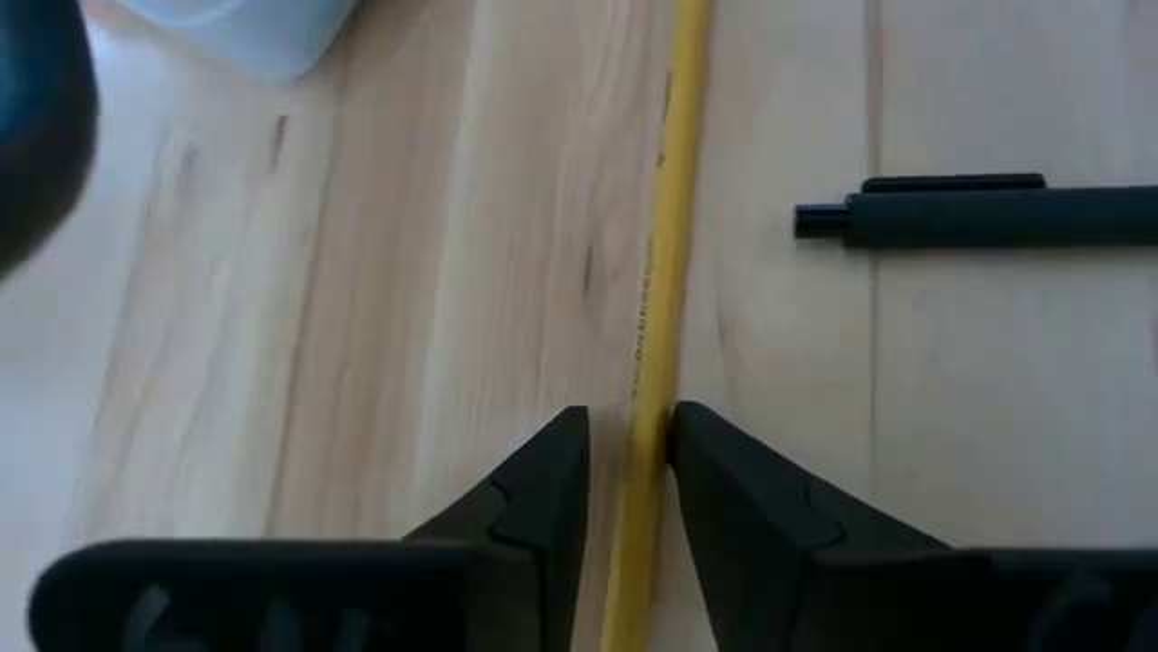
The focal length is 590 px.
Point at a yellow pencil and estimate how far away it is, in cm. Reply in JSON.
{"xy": [655, 288], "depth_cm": 10.4}
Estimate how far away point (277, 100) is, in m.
0.135
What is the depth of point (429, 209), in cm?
12.1
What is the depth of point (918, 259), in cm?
9.8
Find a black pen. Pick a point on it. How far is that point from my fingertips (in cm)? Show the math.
Where the fingertips would meet: pixel (638, 434), depth: about 11.0 cm
Black pen: pixel (988, 210), depth: about 9.2 cm
Forward = object depth - fingertip depth = 9.2 - 11.0 = -1.8 cm
Right of the fingertips: about 5.4 cm
Down from the fingertips: about -3.8 cm
Distance = sqrt(forward^2 + right^2 + down^2) = sqrt((-1.8)^2 + 5.4^2 + (-3.8)^2) = 6.8 cm
